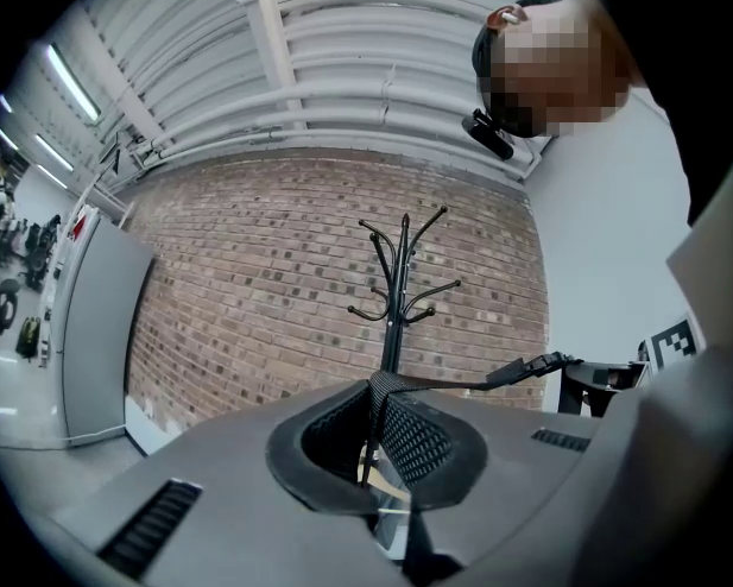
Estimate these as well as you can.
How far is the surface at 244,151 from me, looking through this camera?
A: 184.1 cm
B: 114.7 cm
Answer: B
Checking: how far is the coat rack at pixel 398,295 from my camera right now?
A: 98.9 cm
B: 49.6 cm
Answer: B
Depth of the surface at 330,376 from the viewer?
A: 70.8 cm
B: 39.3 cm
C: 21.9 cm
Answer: A
